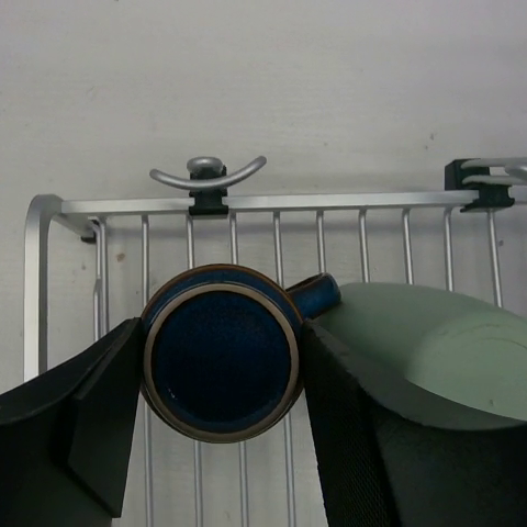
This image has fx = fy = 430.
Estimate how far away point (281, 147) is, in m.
0.287
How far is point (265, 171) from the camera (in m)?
0.285
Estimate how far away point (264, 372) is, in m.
0.138
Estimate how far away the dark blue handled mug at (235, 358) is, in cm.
14.0
